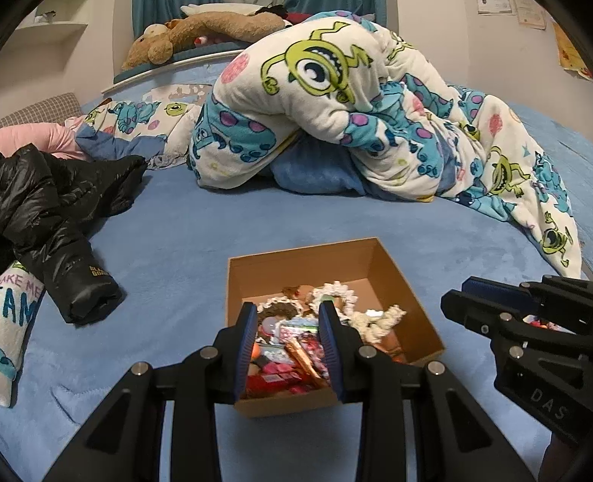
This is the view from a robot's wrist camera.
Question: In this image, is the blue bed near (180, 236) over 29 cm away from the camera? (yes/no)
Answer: Yes.

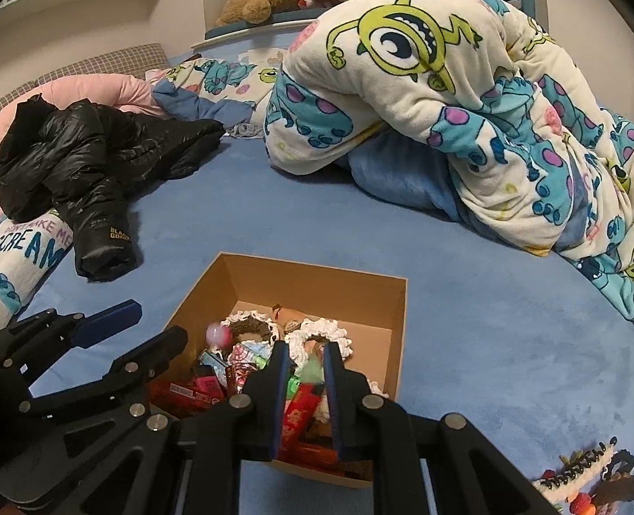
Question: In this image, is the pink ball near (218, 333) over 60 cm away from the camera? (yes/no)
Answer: No.

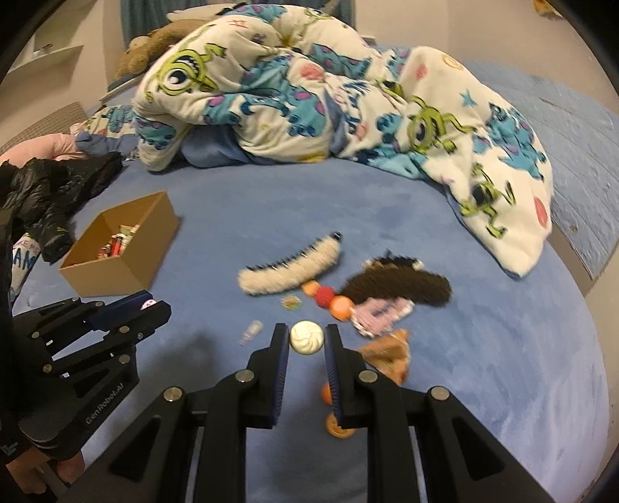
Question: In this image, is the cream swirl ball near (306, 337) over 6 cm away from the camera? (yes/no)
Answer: Yes.

